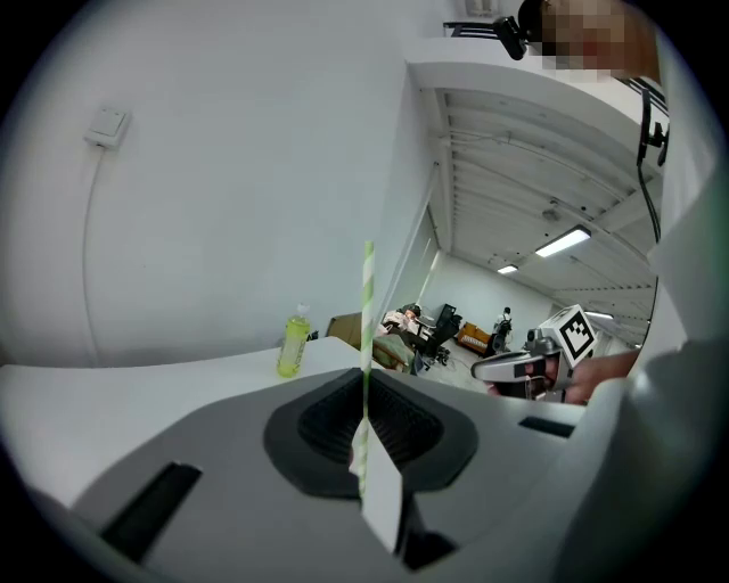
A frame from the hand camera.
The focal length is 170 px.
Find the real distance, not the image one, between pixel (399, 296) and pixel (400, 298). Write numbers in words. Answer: thirteen centimetres
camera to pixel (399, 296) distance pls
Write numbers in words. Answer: two hundred ninety-five centimetres
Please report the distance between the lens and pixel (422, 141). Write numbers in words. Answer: one hundred ten centimetres
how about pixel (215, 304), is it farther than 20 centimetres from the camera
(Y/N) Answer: Y
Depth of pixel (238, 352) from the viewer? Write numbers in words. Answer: fifty-five centimetres
